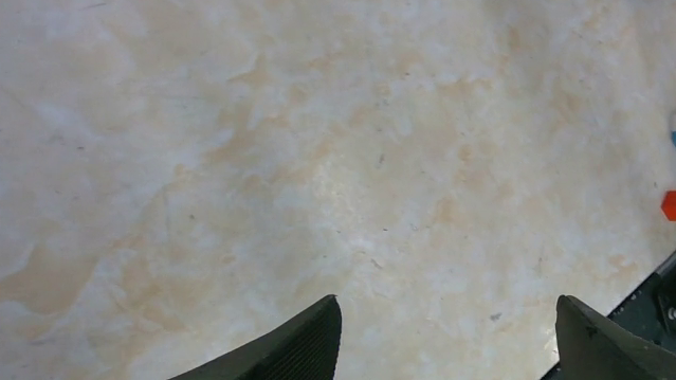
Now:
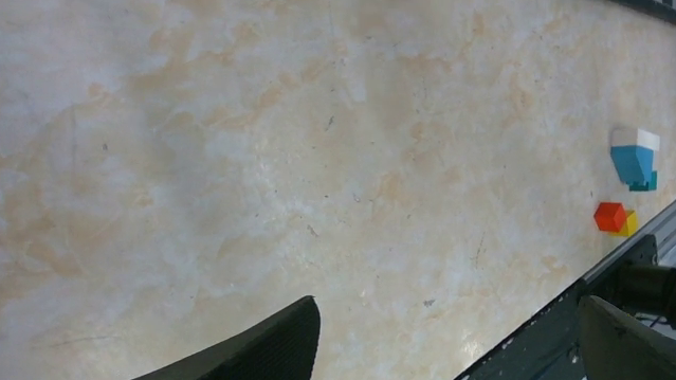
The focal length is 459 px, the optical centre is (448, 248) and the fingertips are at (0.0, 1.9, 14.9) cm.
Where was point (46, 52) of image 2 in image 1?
[139, 146]
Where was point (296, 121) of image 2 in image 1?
[349, 165]
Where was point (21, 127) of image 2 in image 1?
[127, 212]
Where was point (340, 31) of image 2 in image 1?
[380, 74]
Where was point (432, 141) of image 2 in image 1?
[480, 160]
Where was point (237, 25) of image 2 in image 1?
[288, 89]
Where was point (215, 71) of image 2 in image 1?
[273, 133]
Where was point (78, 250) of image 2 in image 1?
[180, 308]
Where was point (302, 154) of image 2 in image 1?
[358, 194]
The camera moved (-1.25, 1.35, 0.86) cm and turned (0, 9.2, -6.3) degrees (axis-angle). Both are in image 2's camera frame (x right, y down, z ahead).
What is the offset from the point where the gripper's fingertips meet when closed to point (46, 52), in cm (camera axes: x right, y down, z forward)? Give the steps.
Match in image 1: (139, 146)
Lens distortion: small
With the camera's turn undone = (139, 146) rotated by (0, -9.2, 6.3) degrees = (34, 90)
Parallax in y = 90 - 52 = 38 px
Pixels from centre = 90 - 248 = -158 px
Depth = (focal length × move down - pixels from centre × move ahead) / parallax = (459 × 1.35 - (-158) × 0.86) / 38 = (619.65 - (-135.88)) / 38 = 755.53 / 38 = 19.9 cm
Right of the camera ≈ -17.7 cm
Down from the camera ≈ -8.6 cm
From the fingertips = (right, down, depth) - fingertips = (-17.7, -8.6, 19.9) - (0.0, 1.9, 14.9) = (-17.7, -10.5, 5.0) cm
Between the fingers? no
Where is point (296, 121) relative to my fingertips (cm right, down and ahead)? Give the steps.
Match in image 1: (349, 165)
Lens distortion: small
With the camera's turn undone = (349, 165) rotated by (0, -9.2, 6.3) degrees = (279, 146)
Parallax in y = 146 - 121 = 25 px
Pixels from centre = 146 - 248 = -102 px
Depth = (focal length × move down - pixels from centre × move ahead) / parallax = (459 × 1.35 - (-102) × 0.86) / 25 = (619.65 - (-87.72)) / 25 = 707.37 / 25 = 28.3 cm
Right of the camera = (x - centre x) × depth / focal length = (296 - 448) × 28.3 / 459 = -9.4 cm
Down from the camera = (y - centre y) × depth / focal length = (121 - 248) × 28.3 / 459 = -7.8 cm
From the fingertips = (right, down, depth) - fingertips = (-9.4, -7.8, 28.3) - (0.0, 1.9, 14.9) = (-9.4, -9.7, 13.4) cm
Between the fingers? no
